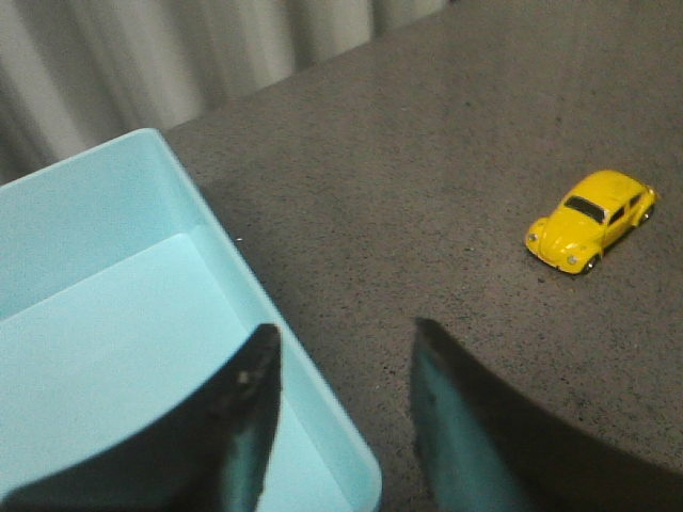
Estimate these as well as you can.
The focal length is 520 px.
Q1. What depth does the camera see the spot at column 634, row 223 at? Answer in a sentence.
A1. The z-distance from the camera to the spot at column 634, row 223 is 0.382 m.

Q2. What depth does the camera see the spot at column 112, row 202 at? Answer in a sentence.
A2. The z-distance from the camera to the spot at column 112, row 202 is 0.400 m.

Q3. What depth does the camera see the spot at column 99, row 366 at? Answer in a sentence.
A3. The z-distance from the camera to the spot at column 99, row 366 is 0.362 m.

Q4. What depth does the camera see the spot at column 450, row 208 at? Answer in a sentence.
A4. The z-distance from the camera to the spot at column 450, row 208 is 0.436 m.

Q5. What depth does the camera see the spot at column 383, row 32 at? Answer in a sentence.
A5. The z-distance from the camera to the spot at column 383, row 32 is 0.706 m.

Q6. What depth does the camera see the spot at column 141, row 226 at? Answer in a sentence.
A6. The z-distance from the camera to the spot at column 141, row 226 is 0.425 m.

